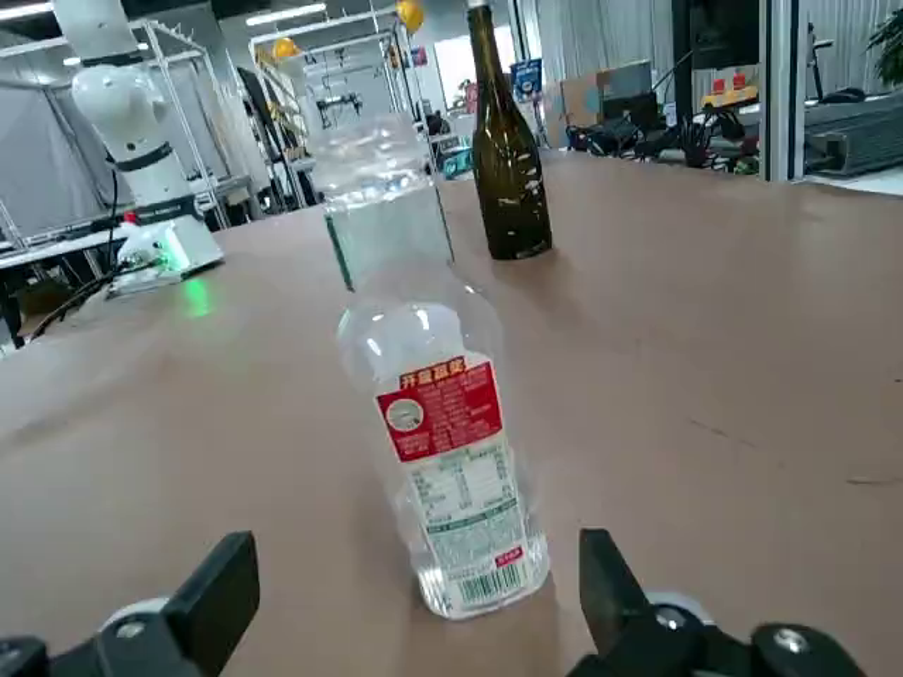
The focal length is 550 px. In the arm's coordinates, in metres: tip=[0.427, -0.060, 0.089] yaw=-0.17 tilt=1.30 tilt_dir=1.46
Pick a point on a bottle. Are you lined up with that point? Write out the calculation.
Bottle: at (460, 466)
Where the gripper would land if lowered vertically: below the picture
Offset right in the picture: about 0.010 m
Offset up in the picture: about 0.039 m
Picture right, in the arm's axes = (cos(yaw), sin(yaw)) = (cos(-0.17), sin(-0.17)) = (0.986, -0.169)
Picture up, in the arm's axes = (-sin(yaw), cos(yaw)) = (0.169, 0.986)
Move = offset right * picture right + offset up * picture up = 0.010 * (0.986, -0.169) + 0.039 * (0.169, 0.986) = (0.016, 0.037) m
New position = tip + move = (0.427, -0.060) + (0.016, 0.037) = (0.443, -0.023) m
Length of the move = sqrt(0.016^2 + 0.037^2) = 0.040 m
Lined up (within 0.02 m)? 0.040 >= 0.02, so no
